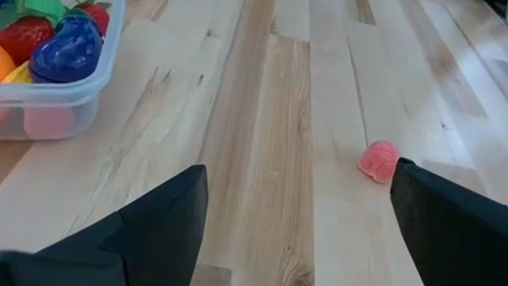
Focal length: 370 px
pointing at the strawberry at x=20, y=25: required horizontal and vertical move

15.6cm left / 3.0cm up

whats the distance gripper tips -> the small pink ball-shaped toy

16.1cm

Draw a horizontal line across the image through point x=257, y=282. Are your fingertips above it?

yes

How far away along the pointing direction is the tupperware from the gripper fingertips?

9.1cm

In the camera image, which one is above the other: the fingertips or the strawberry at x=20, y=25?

the strawberry at x=20, y=25

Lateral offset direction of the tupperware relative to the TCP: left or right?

left

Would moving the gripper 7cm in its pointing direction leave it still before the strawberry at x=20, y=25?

yes

